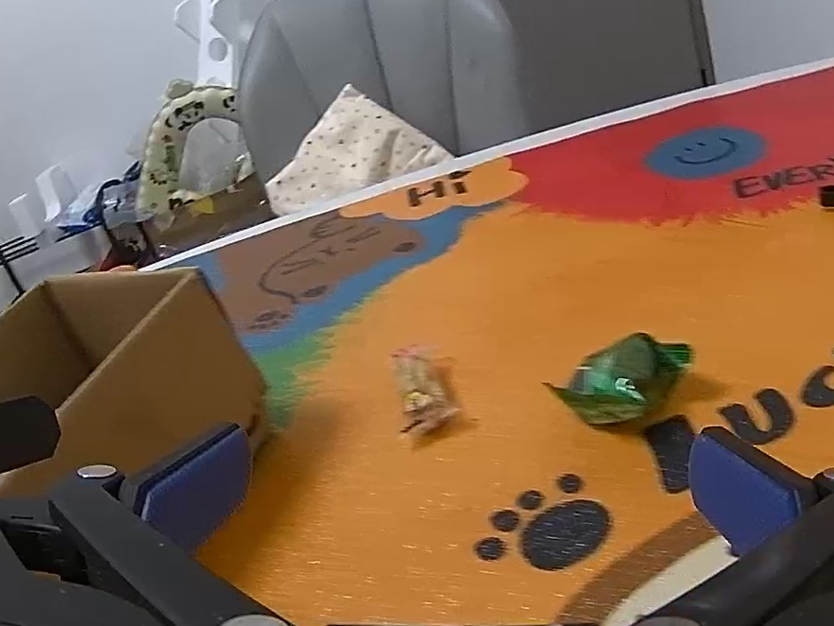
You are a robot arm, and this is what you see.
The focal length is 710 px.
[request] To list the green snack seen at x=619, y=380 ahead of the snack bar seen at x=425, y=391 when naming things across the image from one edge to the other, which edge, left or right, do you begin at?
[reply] right
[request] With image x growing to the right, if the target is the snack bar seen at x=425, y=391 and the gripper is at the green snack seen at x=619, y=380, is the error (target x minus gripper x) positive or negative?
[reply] negative
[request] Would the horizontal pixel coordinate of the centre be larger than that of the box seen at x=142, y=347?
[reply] yes
